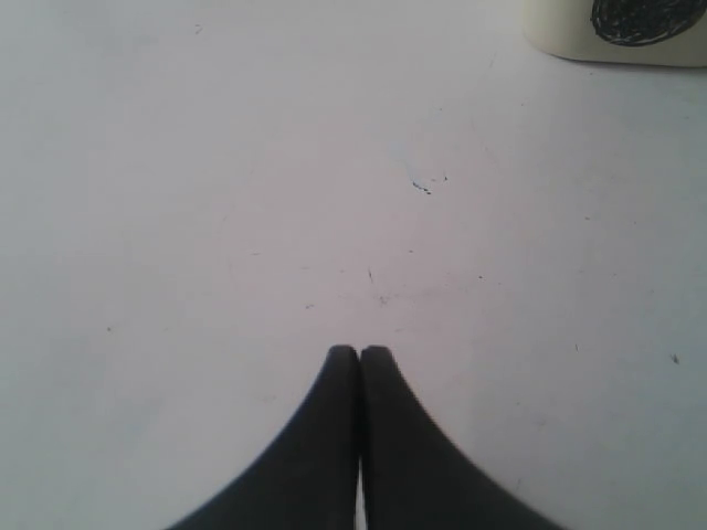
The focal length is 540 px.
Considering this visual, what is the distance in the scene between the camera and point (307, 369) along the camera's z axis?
0.782 feet

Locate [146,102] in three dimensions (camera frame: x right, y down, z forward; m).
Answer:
(-0.144, -0.097, 0.384)

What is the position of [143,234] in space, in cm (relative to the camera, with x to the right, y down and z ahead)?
(-11.3, -0.3, 29.7)

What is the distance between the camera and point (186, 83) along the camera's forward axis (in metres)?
0.398

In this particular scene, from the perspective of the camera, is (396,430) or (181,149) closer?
(396,430)

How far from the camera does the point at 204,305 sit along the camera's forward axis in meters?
0.264

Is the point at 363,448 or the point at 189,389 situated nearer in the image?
the point at 363,448

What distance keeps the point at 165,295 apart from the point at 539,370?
178mm

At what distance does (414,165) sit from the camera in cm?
32.7

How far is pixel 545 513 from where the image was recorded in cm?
19.7

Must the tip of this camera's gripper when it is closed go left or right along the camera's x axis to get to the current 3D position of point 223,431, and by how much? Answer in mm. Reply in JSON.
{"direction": "left", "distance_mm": 53}

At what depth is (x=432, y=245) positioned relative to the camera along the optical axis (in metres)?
0.283

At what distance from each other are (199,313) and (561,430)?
0.167 m

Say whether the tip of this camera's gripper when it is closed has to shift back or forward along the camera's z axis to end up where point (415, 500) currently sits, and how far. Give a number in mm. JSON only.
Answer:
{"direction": "back", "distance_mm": 55}

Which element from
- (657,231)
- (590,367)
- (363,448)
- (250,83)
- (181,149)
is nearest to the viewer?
(363,448)

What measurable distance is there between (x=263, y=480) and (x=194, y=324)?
7.80 inches

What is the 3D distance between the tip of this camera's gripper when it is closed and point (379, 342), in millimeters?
128

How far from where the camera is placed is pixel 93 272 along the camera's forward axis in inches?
11.04

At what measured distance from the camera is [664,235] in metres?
0.283

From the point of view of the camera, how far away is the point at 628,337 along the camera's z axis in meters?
0.244

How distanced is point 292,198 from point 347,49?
167 mm

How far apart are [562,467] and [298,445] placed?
0.545 feet

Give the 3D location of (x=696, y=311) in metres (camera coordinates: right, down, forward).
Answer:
(0.158, 0.033, 0.252)

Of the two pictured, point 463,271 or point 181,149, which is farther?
point 181,149

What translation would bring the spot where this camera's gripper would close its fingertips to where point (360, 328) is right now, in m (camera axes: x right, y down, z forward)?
(0.003, 0.009, 0.132)

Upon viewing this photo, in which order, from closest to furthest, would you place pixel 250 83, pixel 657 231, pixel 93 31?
pixel 657 231
pixel 250 83
pixel 93 31

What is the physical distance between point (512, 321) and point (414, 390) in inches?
2.28
